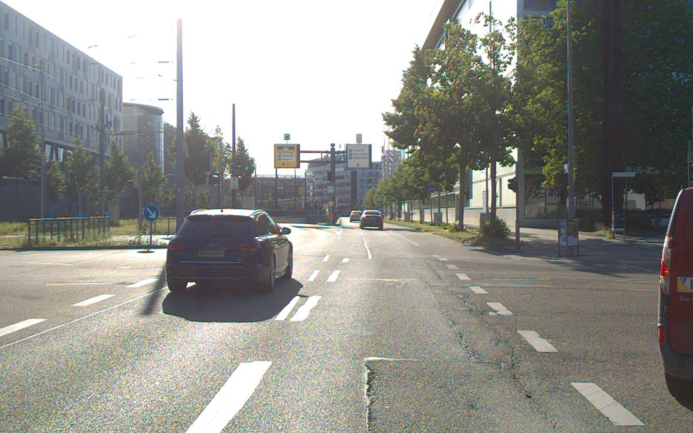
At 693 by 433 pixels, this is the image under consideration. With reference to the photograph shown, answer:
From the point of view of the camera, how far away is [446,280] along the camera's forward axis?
1749 centimetres

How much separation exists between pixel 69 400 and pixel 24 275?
1208 cm

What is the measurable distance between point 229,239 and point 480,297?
447cm

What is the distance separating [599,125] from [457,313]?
120 feet

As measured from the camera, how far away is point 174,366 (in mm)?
7935

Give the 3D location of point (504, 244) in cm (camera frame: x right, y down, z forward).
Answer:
(688, 118, 3453)

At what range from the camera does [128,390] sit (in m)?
6.92

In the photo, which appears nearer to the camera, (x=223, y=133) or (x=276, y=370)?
(x=276, y=370)

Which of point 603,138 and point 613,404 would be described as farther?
point 603,138

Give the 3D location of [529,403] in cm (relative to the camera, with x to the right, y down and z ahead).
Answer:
(151, 146, 653)

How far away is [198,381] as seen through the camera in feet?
23.3

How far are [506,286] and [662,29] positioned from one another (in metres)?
35.5

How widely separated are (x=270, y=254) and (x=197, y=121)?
36643mm

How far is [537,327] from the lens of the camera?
1047 cm

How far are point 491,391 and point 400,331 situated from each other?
3377mm

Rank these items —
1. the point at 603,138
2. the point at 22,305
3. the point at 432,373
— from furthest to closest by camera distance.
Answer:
1. the point at 603,138
2. the point at 22,305
3. the point at 432,373

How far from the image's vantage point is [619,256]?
25096mm

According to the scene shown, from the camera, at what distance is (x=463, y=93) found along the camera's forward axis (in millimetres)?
39564

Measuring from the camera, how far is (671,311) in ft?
19.8

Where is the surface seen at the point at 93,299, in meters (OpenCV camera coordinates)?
(-4.10, 1.29, 13.26)

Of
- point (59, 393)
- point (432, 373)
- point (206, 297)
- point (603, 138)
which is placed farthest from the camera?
point (603, 138)

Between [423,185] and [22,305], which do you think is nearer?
[22,305]

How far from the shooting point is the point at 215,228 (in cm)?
1315
